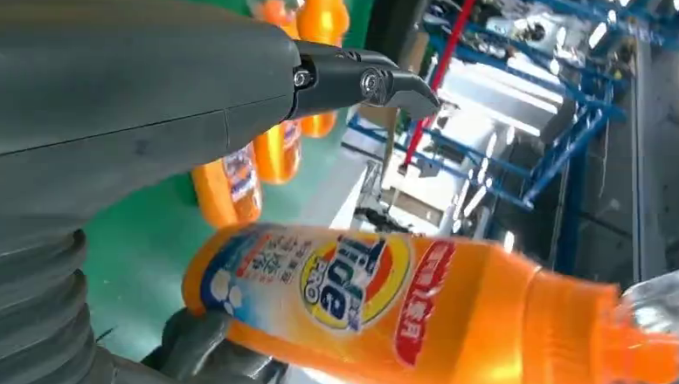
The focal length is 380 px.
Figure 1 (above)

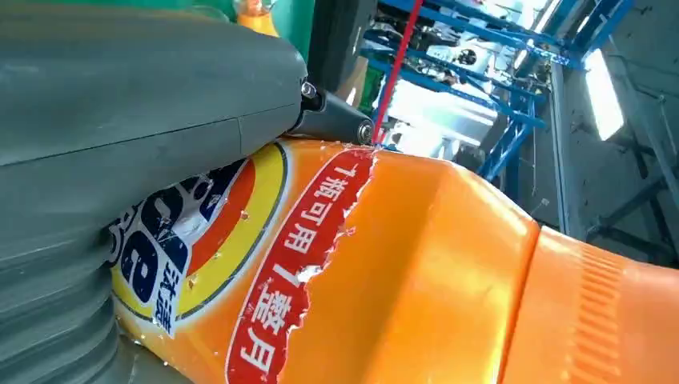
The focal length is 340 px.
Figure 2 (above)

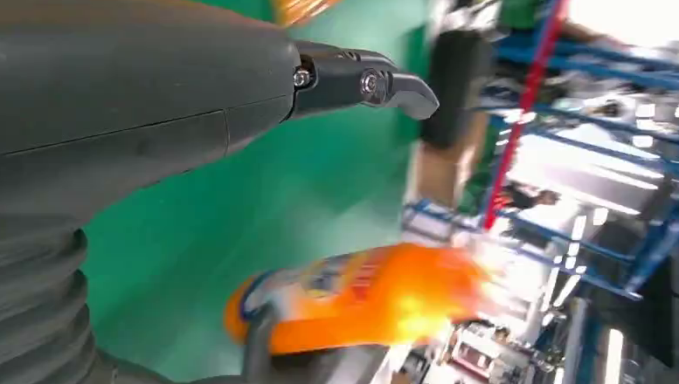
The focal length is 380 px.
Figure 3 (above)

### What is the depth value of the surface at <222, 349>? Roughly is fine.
22 inches

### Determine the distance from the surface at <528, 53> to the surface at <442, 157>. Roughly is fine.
73 inches

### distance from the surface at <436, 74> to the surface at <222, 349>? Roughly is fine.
28 inches

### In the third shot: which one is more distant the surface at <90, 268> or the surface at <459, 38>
the surface at <459, 38>

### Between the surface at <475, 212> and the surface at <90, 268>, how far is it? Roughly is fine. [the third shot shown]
133 inches

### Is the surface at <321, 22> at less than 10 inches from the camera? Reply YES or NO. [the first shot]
NO

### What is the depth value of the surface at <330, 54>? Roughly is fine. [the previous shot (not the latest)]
36 inches

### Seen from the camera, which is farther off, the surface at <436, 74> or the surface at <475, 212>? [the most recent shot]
the surface at <475, 212>

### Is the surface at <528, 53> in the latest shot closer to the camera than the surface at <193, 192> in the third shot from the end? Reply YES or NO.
NO

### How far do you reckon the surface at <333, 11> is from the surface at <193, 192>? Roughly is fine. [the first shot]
13 inches

